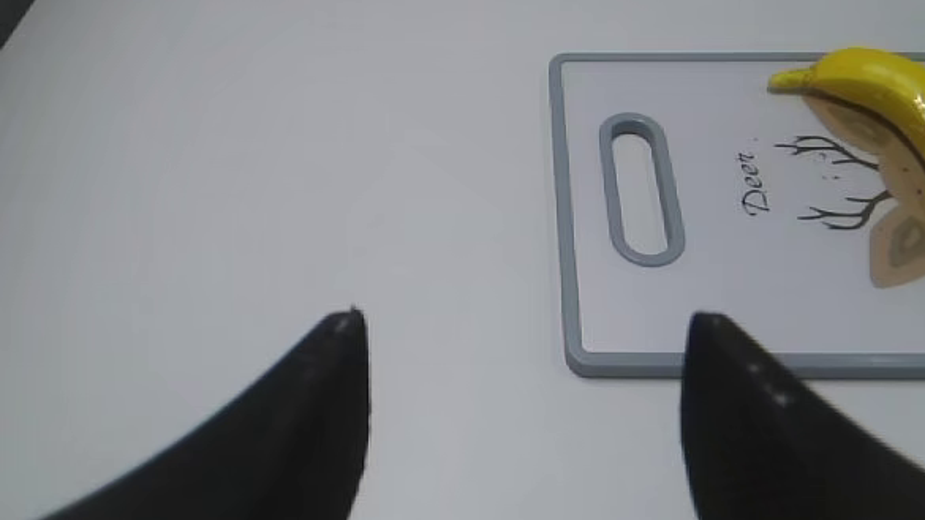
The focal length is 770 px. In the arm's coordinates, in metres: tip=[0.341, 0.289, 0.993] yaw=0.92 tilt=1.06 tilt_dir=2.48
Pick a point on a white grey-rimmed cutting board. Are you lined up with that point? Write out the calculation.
White grey-rimmed cutting board: pixel (788, 275)
Going straight down, the gripper lands: below the image
Offset right in the image ~ 0.145 m
Offset up in the image ~ 0.168 m
Image right, in the arm's axes = (cos(yaw), sin(yaw)) = (cos(0.92), sin(0.92)) = (0.606, 0.796)
Image up, in the arm's axes = (-sin(yaw), cos(yaw)) = (-0.796, 0.606)
Move = offset right * image right + offset up * image up = 0.145 * (0.606, 0.796) + 0.168 * (-0.796, 0.606) = (-0.046, 0.217) m
New position = tip + move = (0.341, 0.289) + (-0.046, 0.217) = (0.295, 0.506) m
Length of the move = sqrt((-0.046)**2 + 0.217**2) = 0.222 m
Lined up (within 0.02 m)? 0.222 >= 0.02, so no
